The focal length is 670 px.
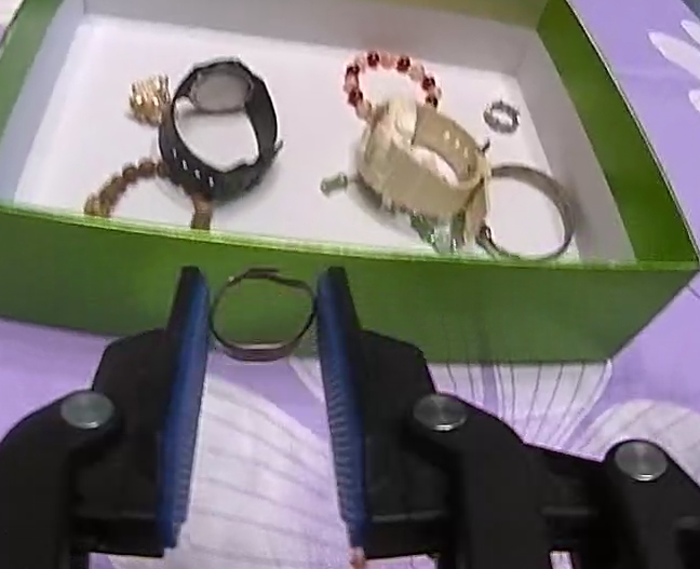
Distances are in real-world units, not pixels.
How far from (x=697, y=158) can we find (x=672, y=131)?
2.7 centimetres

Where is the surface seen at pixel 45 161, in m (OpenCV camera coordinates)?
(-0.137, -0.052, 0.275)

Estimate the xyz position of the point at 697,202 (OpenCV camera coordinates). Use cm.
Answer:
(22.2, -3.9, 38.2)

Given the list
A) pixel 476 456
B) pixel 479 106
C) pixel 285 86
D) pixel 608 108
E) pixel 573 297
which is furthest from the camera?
pixel 479 106

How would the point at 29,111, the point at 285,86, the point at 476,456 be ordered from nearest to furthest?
the point at 476,456 < the point at 29,111 < the point at 285,86

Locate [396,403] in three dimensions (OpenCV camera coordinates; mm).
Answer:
(7, 17, 91)

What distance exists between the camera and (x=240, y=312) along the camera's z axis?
0.750 ft

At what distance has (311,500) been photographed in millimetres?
230

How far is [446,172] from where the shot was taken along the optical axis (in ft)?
1.10

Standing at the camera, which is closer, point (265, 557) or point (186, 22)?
point (265, 557)

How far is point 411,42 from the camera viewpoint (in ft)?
1.22

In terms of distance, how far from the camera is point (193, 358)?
94 mm

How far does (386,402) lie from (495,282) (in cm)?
13.8

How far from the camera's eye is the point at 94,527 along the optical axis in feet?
0.22

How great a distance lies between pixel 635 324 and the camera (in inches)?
10.44

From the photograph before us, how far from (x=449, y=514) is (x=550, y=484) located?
0.01m

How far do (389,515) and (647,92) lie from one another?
45.4 cm

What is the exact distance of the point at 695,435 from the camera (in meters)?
0.28

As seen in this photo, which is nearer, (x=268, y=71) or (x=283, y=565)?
(x=283, y=565)

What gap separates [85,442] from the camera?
0.238 feet

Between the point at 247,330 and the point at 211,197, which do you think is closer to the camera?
the point at 247,330

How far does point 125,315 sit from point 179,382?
0.15 m

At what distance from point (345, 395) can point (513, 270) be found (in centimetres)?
13.6
